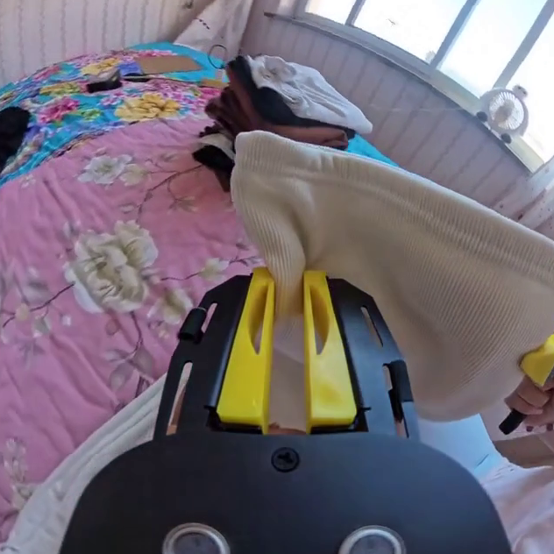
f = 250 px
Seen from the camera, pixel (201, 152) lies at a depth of 21.3 inches.
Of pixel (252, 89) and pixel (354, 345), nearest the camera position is pixel (354, 345).
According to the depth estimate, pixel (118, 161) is 18.6 inches from the camera.
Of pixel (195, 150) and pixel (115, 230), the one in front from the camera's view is pixel (115, 230).
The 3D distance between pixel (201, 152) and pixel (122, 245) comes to 11.9 inches.
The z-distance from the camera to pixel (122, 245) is 15.3 inches.
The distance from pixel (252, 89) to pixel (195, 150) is 8.7 inches.
